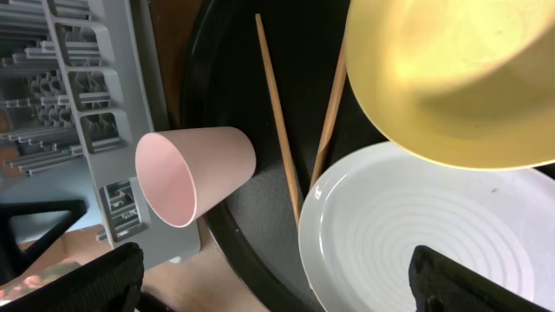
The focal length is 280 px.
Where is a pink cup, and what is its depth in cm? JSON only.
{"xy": [195, 163], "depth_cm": 20.3}
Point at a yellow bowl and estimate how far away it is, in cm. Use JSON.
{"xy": [452, 57], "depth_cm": 15.5}
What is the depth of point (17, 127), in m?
0.56
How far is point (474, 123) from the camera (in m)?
0.15
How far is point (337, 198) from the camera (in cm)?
22.2
